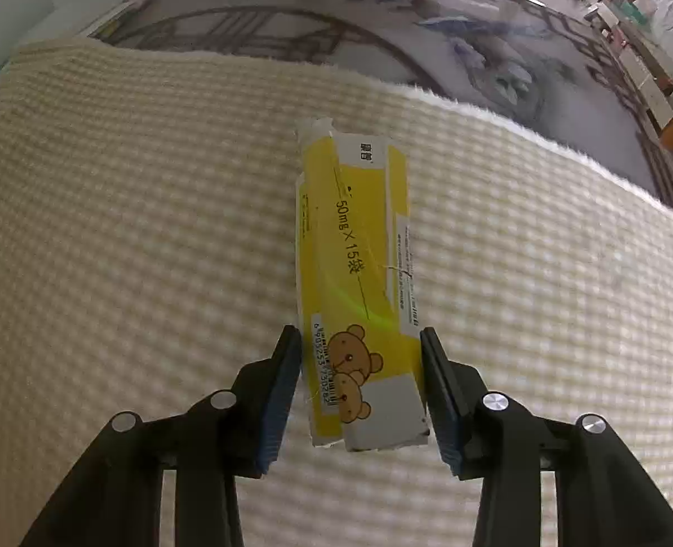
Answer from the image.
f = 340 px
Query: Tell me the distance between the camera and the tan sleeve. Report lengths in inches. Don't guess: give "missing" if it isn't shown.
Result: missing
Query: i need the depth for the flattened yellow medicine box
Report lengths in inches. Don't guess: give "missing" if it isn't shown.
Result: 3.6
